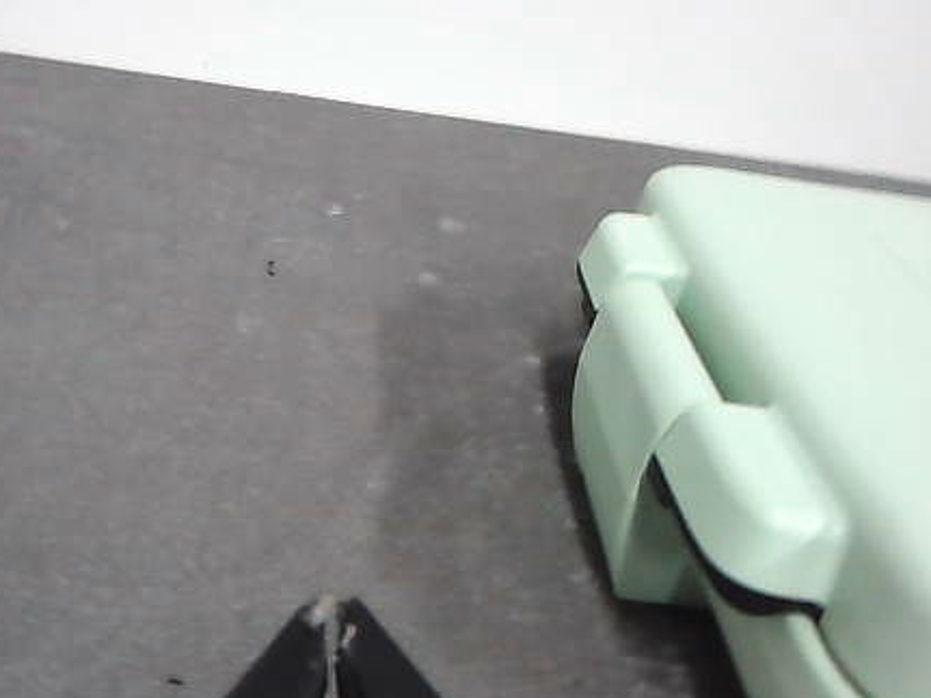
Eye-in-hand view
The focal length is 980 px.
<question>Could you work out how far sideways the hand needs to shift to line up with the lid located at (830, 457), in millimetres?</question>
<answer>117 millimetres to the right to line up with the lid located at (830, 457).</answer>
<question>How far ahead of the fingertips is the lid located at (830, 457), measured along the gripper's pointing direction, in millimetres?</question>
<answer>About 108 millimetres, forward only.</answer>
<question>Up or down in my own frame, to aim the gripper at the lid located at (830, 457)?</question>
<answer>For pointing at the lid located at (830, 457), the required vertical shift in the gripper's own frame is down.</answer>
